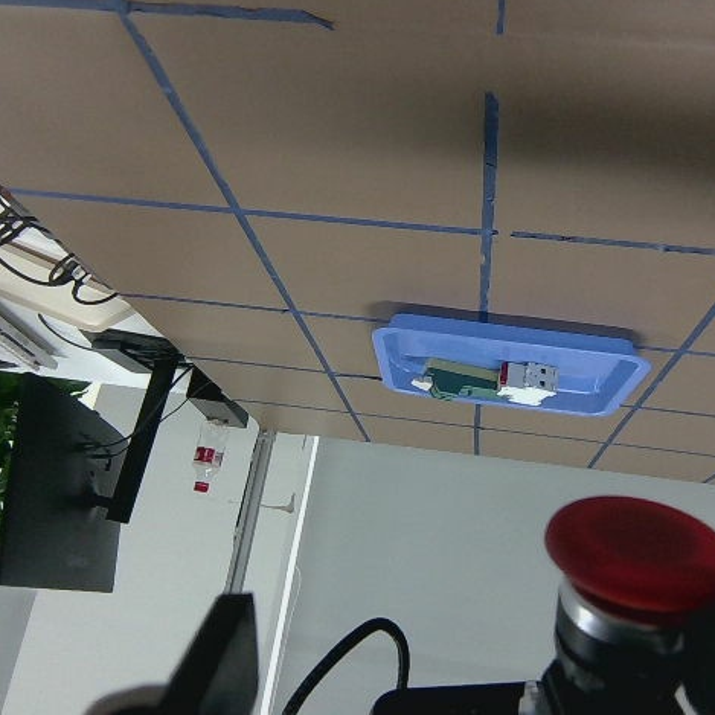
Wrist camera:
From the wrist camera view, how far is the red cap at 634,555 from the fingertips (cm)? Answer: 3.9
